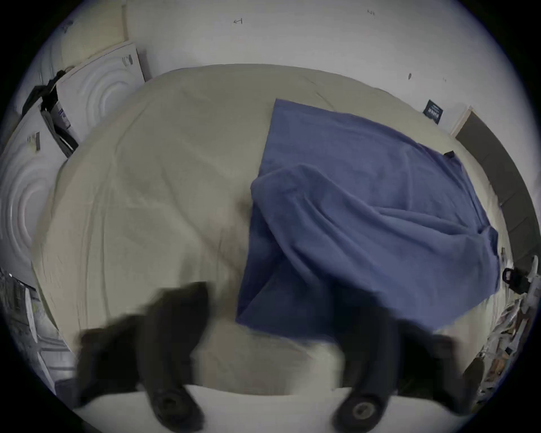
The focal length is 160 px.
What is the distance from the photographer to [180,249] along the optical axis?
117 millimetres

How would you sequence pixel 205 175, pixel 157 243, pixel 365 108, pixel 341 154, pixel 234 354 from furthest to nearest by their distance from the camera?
1. pixel 365 108
2. pixel 341 154
3. pixel 205 175
4. pixel 157 243
5. pixel 234 354

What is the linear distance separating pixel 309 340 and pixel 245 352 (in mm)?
51

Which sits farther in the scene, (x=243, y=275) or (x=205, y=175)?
(x=205, y=175)

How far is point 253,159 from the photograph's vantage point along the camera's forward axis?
0.542 feet

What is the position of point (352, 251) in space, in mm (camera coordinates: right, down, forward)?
(79, 33, 138)

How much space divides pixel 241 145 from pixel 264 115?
85mm

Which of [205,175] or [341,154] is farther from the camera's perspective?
[341,154]

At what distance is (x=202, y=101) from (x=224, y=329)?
1.185 feet

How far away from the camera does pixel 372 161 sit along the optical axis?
17.8cm

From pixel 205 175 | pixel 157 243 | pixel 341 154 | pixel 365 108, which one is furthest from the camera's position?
pixel 365 108

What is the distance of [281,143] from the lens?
0.595ft

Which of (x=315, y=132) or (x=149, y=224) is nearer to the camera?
(x=149, y=224)

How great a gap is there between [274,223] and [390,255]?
5.57 inches

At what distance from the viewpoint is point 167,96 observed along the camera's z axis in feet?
0.950

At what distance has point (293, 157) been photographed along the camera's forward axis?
17.0 cm

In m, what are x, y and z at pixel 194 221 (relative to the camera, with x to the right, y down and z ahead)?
(-0.066, 0.003, 0.129)

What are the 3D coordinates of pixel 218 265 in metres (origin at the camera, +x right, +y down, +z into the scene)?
(-0.040, 0.037, 0.113)

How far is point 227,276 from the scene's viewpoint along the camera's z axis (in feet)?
0.362

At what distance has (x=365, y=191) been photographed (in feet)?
0.582

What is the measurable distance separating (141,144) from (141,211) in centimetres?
14.4

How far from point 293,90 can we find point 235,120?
199 mm

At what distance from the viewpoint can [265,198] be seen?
14.9 cm
